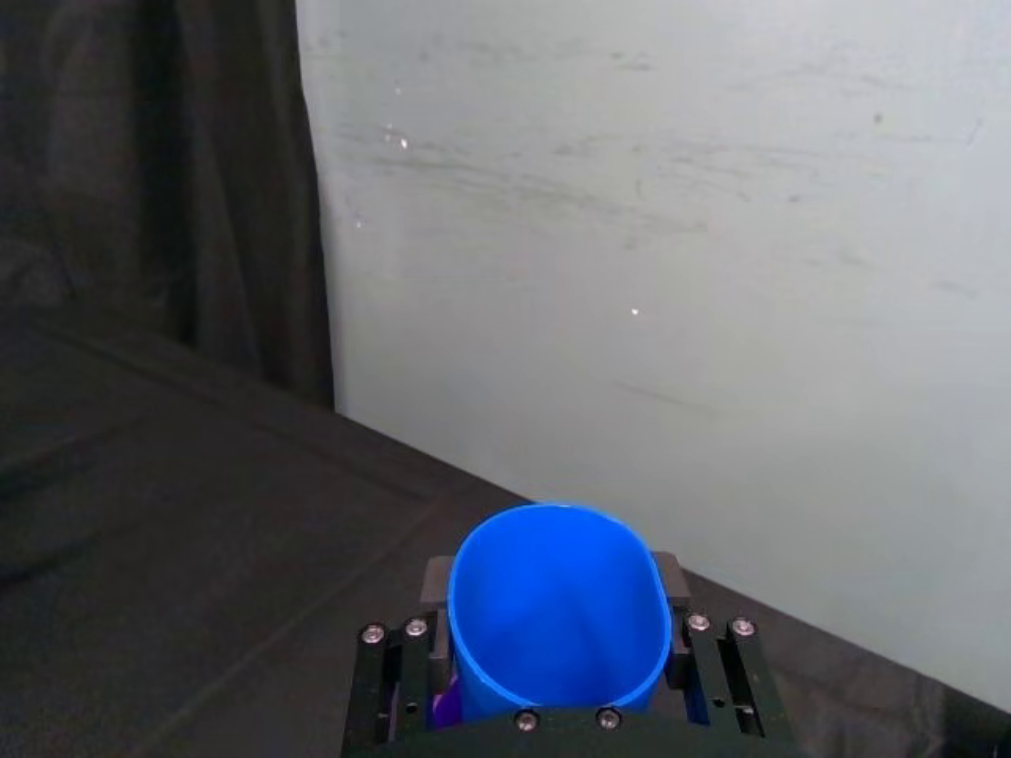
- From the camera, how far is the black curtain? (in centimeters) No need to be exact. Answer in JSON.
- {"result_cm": 72}
